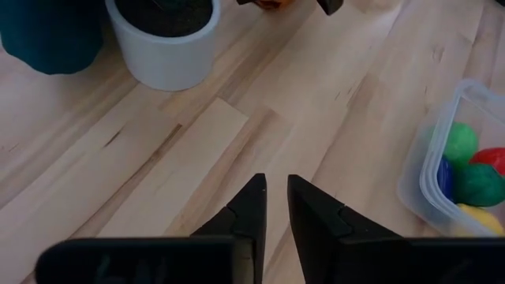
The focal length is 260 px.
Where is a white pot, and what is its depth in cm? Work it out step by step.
Position in the image: (169, 61)
Edge pixels: (120, 45), (214, 45)
Apparent span = 214 − 120 = 94 px
Real span ≈ 8.3 cm
Distance from the camera = focal length × real span ÷ apparent span = 260 × 8.3 ÷ 94 = 23.0 cm
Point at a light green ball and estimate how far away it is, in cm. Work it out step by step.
Position in the image: (461, 145)
Edge pixels: (455, 167), (468, 126)
Apparent span = √((468 − 455)² + (167 − 126)²) = 43 px
Real span ≈ 4.9 cm
Distance from the camera = focal length × real span ÷ apparent span = 260 × 4.9 ÷ 43 = 29.6 cm
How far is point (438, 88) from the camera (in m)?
0.370
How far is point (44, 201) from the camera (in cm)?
20.9
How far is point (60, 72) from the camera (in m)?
0.205
